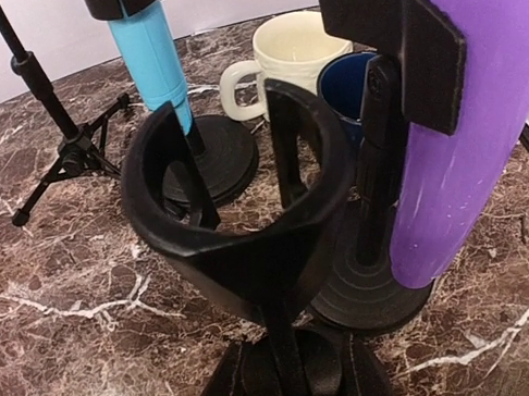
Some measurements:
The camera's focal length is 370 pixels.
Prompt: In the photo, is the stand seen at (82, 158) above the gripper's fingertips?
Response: yes

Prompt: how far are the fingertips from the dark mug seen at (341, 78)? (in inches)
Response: roughly 9.9 inches

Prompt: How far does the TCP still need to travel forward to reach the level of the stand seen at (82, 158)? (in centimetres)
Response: roughly 21.7 centimetres

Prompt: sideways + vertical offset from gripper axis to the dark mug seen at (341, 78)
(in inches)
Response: right 1.5 inches; up 0.9 inches

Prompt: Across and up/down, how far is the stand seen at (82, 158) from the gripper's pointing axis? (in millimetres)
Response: left 196 millimetres; down 37 millimetres

